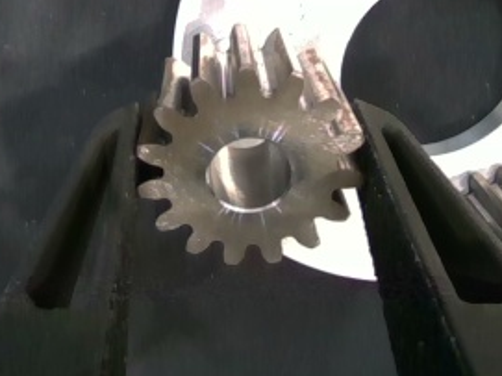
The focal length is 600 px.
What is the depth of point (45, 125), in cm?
17.1
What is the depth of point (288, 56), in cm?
10.2
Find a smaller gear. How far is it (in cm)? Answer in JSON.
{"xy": [247, 180], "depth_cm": 11.2}
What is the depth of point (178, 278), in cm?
19.4
